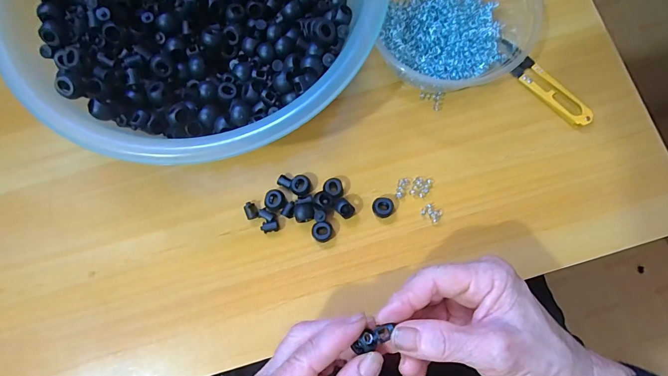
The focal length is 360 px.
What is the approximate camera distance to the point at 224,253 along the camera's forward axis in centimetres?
30.4

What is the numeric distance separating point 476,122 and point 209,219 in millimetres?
250

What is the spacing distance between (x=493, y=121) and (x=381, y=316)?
0.203 metres

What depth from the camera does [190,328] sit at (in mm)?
294

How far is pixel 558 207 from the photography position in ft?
1.016

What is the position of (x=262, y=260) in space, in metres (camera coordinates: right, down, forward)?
(-0.060, 0.060, 0.302)

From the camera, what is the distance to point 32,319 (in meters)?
0.296

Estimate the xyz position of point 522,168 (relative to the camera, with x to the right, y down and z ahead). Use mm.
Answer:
(164, -17, 316)

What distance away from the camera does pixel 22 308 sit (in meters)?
0.297

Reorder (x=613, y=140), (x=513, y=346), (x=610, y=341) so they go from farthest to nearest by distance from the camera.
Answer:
(x=610, y=341) → (x=613, y=140) → (x=513, y=346)

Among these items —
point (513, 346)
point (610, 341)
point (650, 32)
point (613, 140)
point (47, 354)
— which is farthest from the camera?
point (650, 32)

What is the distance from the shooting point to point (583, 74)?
0.324m

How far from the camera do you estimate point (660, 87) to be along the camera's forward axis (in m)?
0.925

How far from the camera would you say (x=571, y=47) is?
333 mm

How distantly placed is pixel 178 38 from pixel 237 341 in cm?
24.7

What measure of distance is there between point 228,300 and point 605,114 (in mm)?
365

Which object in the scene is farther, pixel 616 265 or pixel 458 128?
pixel 616 265

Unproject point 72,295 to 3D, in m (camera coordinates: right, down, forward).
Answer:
(-0.216, 0.089, 0.298)

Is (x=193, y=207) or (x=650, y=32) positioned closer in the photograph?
(x=193, y=207)

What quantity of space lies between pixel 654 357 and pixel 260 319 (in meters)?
0.899

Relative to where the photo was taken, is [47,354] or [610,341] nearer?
[47,354]

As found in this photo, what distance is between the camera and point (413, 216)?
30.8 centimetres

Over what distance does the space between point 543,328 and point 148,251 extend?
0.973 feet
